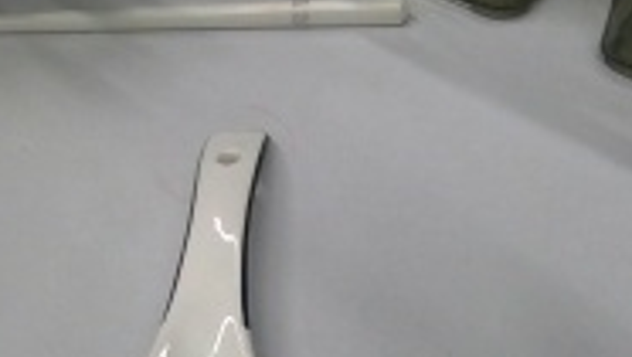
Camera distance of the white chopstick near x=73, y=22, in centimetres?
25.2 cm
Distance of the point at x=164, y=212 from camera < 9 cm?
no
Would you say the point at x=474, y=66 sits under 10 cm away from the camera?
no
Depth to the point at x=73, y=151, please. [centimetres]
20.9 cm
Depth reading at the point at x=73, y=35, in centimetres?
24.8 cm
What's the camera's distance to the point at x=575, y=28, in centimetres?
22.8 cm
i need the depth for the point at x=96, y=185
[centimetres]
19.9 cm
